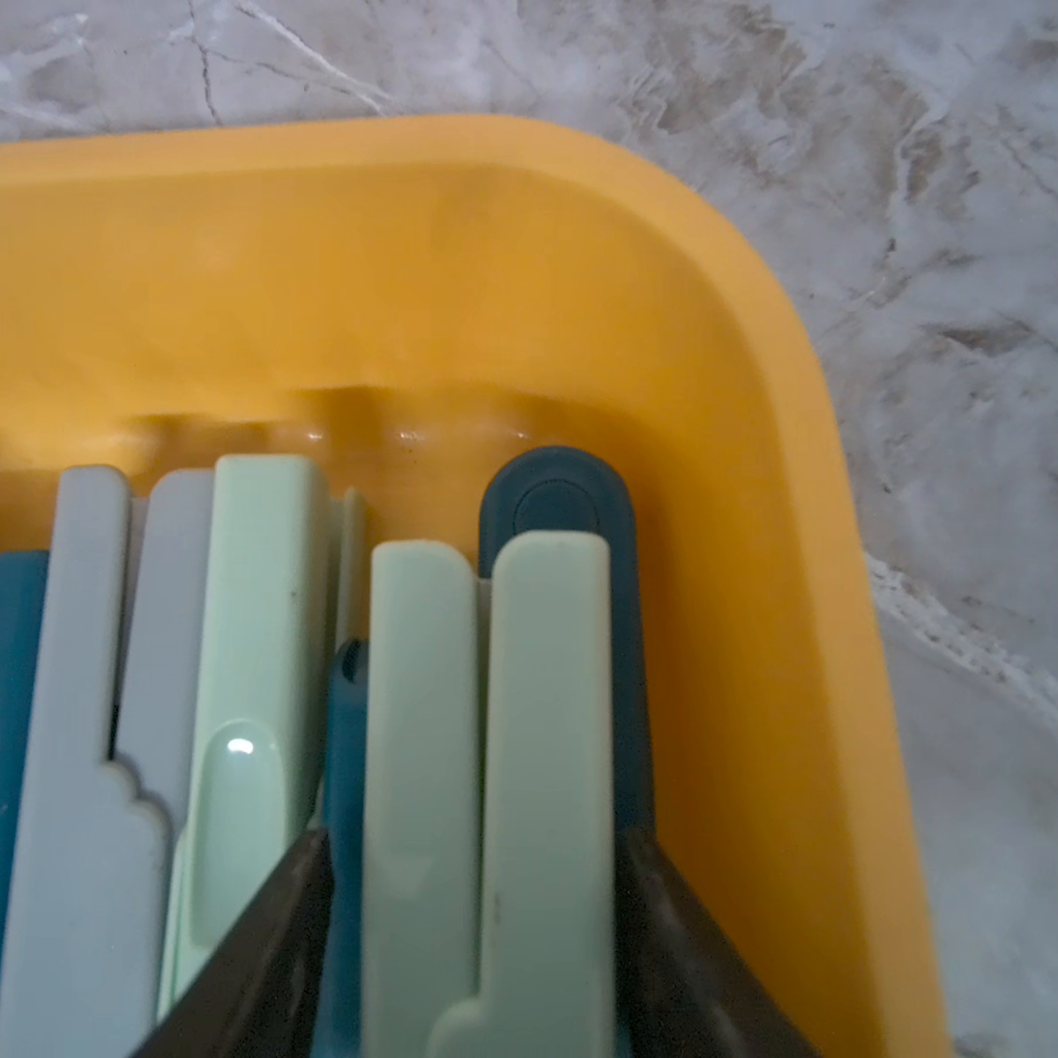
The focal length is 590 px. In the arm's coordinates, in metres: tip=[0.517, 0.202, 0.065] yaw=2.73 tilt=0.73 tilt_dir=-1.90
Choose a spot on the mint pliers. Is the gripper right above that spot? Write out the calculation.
Mint pliers: at (549, 689)
Where the gripper would land: (479, 863)
Error right in the picture ~ 0.012 m
Error up in the picture ~ 0.025 m
Picture right, in the arm's axes = (cos(yaw), sin(yaw)) = (cos(2.73), sin(2.73)) = (-0.916, 0.400)
Picture up, in the arm's axes = (-sin(yaw), cos(yaw)) = (-0.400, -0.916)
Move = error right * picture right + error up * picture up = 0.012 * (-0.916, 0.400) + 0.025 * (-0.400, -0.916) = (-0.021, -0.018) m
Goal = tip + move = (0.517, 0.202) + (-0.021, -0.018) = (0.496, 0.184) m
Distance to move = sqrt((-0.021)**2 + (-0.018)**2) = 0.028 m
Lined up (within 0.02 m)? 0.028 >= 0.02, so no
